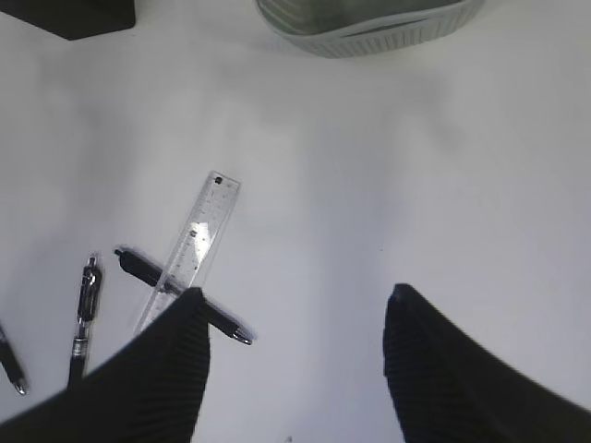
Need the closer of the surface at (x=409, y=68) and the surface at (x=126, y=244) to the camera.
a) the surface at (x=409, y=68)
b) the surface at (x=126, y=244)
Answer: a
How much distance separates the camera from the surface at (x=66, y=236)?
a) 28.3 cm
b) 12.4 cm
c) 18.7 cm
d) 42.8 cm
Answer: d
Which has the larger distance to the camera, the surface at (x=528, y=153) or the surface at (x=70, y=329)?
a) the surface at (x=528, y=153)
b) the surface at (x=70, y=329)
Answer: b
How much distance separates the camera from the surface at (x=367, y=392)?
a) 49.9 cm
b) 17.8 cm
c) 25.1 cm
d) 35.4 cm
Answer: d
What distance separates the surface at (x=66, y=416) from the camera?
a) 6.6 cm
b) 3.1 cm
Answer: a
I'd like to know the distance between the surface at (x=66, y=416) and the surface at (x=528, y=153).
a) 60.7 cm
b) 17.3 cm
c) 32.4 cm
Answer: c
